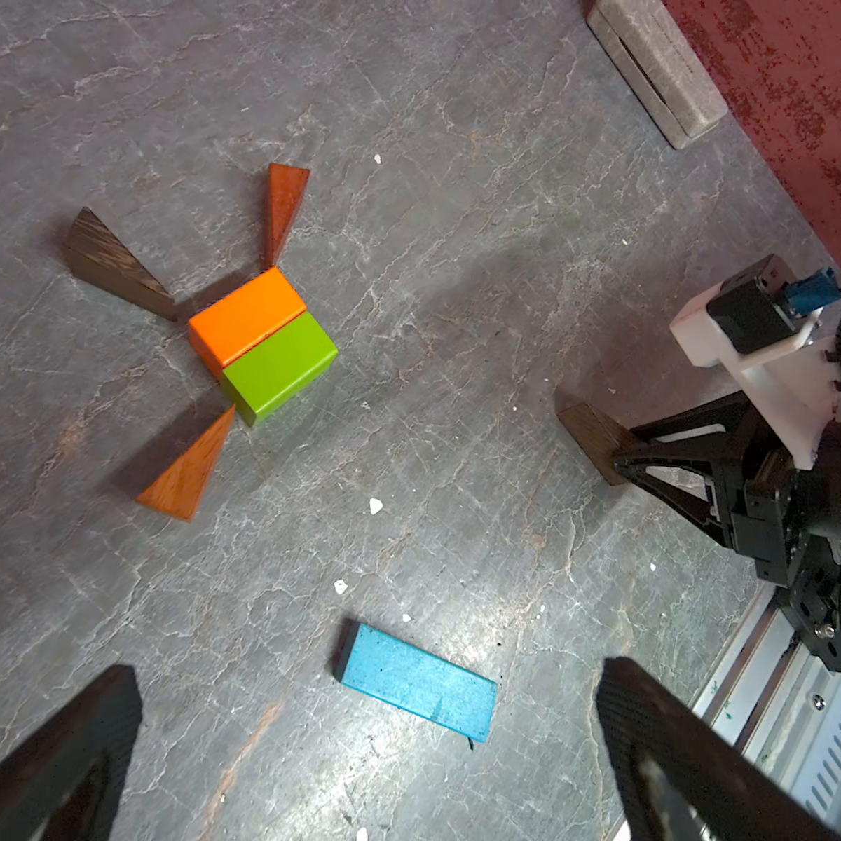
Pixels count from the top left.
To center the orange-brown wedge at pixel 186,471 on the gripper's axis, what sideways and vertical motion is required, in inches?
Left 3.5 in and down 1.5 in
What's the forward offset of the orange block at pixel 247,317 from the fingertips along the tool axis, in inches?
7.6 in
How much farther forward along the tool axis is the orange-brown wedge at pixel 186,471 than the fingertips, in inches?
5.2 in
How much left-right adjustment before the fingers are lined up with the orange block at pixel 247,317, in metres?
Left 0.067 m
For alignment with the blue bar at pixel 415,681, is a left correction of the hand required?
Nope
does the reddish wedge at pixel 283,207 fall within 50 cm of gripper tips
Yep
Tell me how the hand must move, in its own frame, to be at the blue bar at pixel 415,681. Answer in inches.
Right 1.0 in, down 5.8 in and forward 4.2 in
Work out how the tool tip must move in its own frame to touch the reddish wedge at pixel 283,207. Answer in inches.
Left 2.0 in, up 2.6 in and forward 9.7 in
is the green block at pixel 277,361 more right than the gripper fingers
Nope
